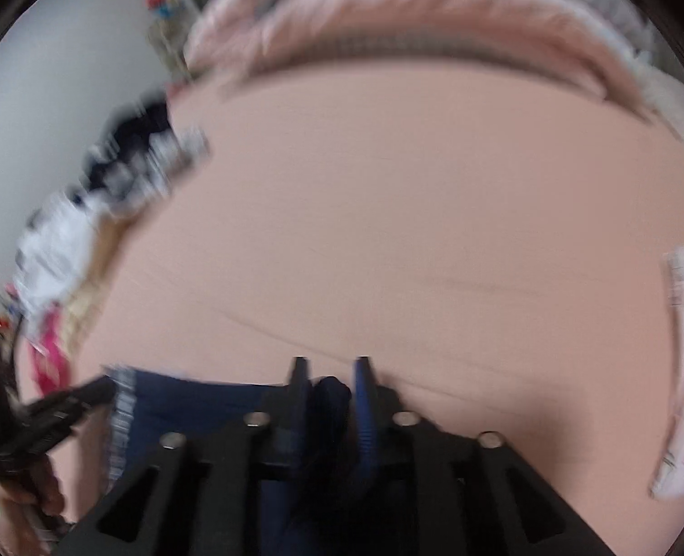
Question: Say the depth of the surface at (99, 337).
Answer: 9.2 inches

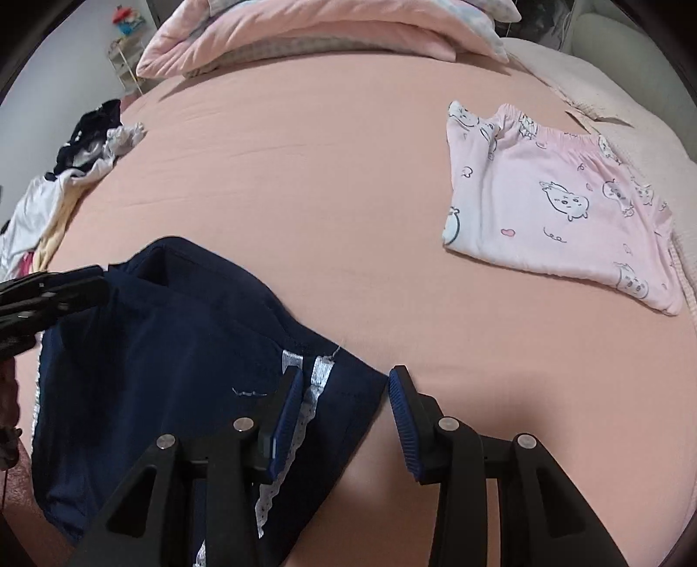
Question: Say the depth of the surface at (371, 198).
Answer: 6.2 inches

